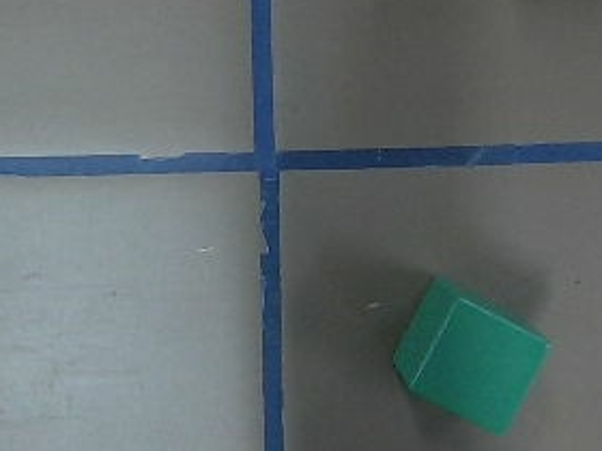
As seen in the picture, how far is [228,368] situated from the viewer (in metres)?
0.508

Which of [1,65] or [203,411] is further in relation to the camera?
[203,411]

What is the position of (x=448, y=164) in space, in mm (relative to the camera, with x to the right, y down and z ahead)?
(73, -31, 500)

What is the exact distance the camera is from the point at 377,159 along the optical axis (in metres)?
0.497

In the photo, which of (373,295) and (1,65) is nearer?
(1,65)

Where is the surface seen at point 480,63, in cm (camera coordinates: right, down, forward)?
(8.8, -8.0, 49.4)

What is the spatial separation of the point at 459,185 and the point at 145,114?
160 millimetres

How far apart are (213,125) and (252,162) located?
0.026m

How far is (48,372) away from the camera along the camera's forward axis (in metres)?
0.501

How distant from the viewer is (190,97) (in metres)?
0.485

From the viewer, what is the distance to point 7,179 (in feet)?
1.590

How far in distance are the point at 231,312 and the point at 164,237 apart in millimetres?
51

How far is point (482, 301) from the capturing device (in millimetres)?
473

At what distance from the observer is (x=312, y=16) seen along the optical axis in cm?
48.4

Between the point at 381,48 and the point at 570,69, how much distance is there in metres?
0.094

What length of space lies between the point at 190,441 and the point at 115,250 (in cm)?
10.5

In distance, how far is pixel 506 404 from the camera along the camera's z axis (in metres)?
0.469

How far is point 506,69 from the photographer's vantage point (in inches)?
19.50

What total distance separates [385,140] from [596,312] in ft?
0.451

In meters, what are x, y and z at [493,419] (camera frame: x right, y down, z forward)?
(0.087, 0.088, 0.470)
